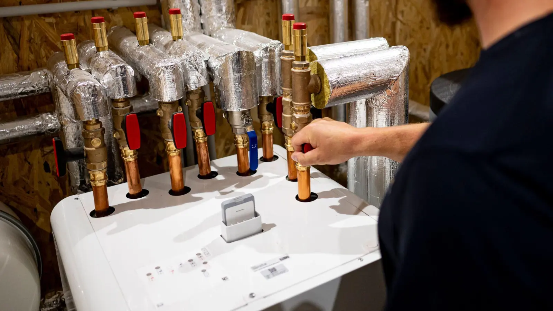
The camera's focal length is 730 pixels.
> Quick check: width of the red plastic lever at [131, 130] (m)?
0.03
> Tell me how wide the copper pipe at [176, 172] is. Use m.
0.03
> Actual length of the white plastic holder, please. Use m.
0.08
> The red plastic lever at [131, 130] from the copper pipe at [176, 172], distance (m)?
0.15
